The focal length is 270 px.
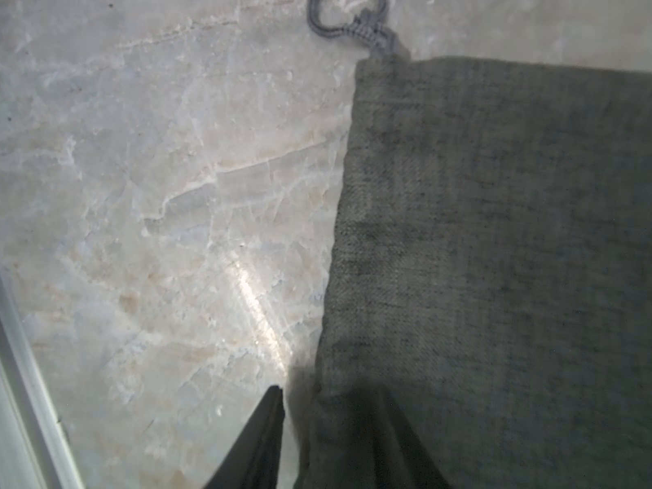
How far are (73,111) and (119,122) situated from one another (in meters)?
0.02

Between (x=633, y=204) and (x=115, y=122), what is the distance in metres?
0.20

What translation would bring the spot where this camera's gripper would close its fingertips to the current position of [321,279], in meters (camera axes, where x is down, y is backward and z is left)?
(-0.039, -0.008, 0.004)

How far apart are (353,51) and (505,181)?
7.2 centimetres

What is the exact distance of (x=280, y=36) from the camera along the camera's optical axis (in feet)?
0.36

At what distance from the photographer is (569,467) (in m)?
0.08

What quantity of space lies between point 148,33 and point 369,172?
0.11m

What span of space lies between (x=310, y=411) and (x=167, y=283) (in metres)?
0.07

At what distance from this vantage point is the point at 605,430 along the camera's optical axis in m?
0.08

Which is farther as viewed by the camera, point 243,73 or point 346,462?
point 243,73

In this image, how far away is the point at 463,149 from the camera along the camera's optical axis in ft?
0.31

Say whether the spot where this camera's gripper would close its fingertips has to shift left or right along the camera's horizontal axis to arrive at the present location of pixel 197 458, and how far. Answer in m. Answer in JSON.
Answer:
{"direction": "left", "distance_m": 0.052}

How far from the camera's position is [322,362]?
3.80 inches

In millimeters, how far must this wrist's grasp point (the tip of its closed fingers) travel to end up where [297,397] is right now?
14

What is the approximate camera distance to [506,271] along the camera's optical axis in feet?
0.29

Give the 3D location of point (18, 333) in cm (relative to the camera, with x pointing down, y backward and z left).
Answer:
(3.7, -12.3, 13.6)

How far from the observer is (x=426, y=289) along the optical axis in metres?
0.09

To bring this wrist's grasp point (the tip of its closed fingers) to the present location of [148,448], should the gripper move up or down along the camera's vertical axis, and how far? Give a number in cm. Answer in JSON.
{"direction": "down", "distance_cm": 2.6}

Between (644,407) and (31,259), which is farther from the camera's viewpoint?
(31,259)

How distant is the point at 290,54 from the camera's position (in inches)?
4.33

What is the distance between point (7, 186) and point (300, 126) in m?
0.14

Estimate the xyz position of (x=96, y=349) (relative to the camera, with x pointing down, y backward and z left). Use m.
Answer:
(0.041, -0.117, 0.096)

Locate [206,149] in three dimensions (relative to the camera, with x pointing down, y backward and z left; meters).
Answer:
(-0.037, -0.114, 0.049)

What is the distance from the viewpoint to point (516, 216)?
90 millimetres

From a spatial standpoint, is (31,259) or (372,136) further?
(31,259)
